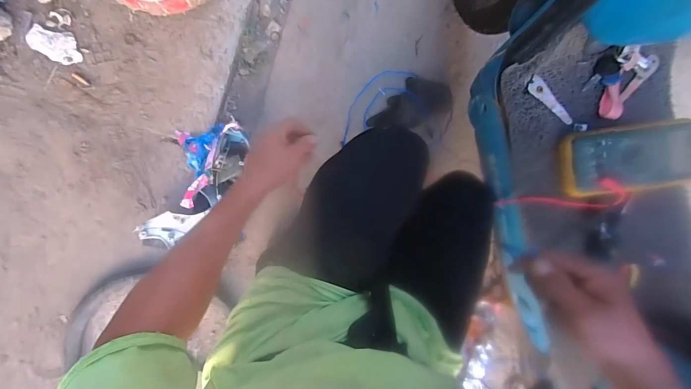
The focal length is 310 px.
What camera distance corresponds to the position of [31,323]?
76.7 cm

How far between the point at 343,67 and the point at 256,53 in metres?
0.219

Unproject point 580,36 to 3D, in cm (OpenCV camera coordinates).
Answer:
(33.7, -22.6, 44.3)

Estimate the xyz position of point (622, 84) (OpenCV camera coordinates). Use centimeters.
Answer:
(43.1, -17.2, 48.1)

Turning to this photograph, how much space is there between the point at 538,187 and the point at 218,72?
71.9 cm

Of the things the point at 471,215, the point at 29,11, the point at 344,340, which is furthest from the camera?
the point at 29,11

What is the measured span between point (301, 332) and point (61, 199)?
2.409 feet

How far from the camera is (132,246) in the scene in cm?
75.4

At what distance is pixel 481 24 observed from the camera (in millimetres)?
678

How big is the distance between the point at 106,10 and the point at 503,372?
138.8 cm

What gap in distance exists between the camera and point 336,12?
2.508 ft

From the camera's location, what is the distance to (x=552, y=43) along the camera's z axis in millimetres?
418

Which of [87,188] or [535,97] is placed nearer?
[535,97]

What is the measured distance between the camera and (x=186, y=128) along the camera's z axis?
2.429 feet

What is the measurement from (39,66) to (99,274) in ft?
1.619

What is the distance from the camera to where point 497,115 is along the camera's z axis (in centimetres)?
52.4

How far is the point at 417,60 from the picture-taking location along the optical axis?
77.5 centimetres

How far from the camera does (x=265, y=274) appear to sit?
461 mm

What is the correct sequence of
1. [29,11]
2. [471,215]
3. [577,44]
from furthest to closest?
1. [29,11]
2. [471,215]
3. [577,44]

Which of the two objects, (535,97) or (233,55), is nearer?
(535,97)

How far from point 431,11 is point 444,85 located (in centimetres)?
18.7

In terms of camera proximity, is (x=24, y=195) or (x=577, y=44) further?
(x=24, y=195)

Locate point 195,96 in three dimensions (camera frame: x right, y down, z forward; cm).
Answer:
(-36.2, -23.5, 74.2)
